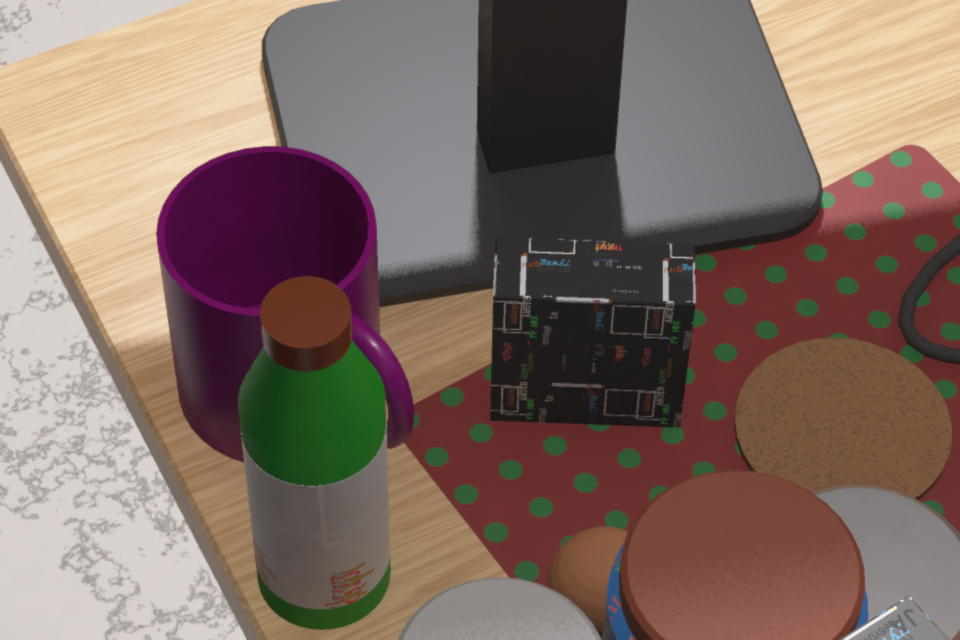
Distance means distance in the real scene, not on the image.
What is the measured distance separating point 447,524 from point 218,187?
0.16 m

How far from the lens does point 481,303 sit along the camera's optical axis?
41.45 inches

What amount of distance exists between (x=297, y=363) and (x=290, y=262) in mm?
188

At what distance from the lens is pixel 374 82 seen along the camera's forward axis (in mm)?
1113

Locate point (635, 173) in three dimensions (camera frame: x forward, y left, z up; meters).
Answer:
(1.083, -0.066, 0.062)

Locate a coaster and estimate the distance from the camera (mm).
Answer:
(843, 418), 1014 mm

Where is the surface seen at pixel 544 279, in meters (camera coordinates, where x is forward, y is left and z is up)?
(0.957, -0.024, 0.015)

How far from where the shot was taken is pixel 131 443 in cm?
178.4

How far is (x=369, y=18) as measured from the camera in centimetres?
113.7

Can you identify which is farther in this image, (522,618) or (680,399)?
(680,399)

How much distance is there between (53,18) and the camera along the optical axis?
2033 millimetres

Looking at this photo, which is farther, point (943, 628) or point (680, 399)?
point (680, 399)

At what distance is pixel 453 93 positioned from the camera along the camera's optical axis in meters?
1.11

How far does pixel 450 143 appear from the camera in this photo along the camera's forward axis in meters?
1.09

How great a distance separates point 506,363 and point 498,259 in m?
0.04

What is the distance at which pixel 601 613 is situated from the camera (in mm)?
926

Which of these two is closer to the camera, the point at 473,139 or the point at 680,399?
the point at 680,399

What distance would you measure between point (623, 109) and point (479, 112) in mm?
67

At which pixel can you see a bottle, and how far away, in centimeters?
[316, 460], 86.9 centimeters
